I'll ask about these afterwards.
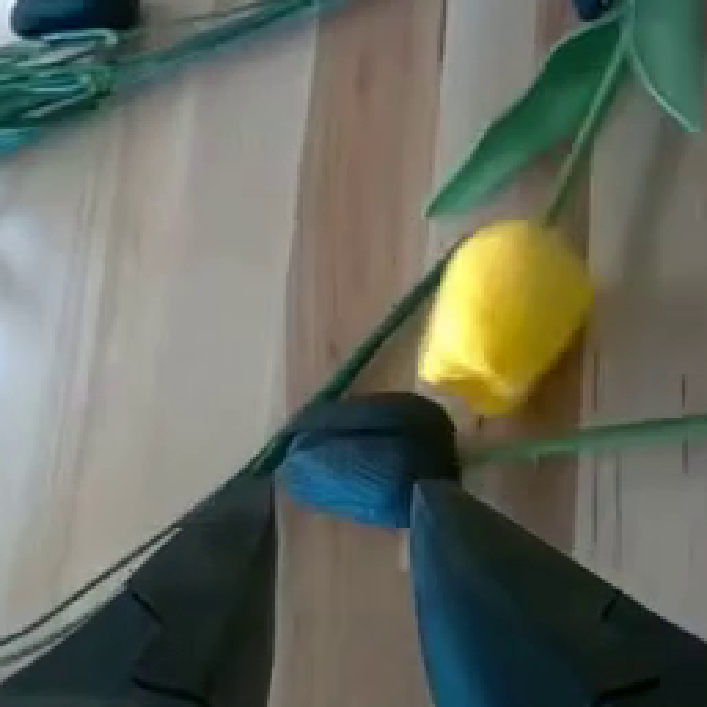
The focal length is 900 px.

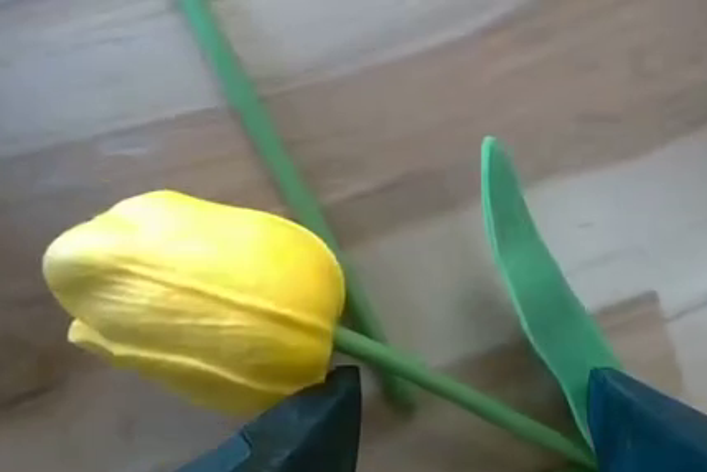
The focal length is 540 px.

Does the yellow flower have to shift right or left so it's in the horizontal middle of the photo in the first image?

left

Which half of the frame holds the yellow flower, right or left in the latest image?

left

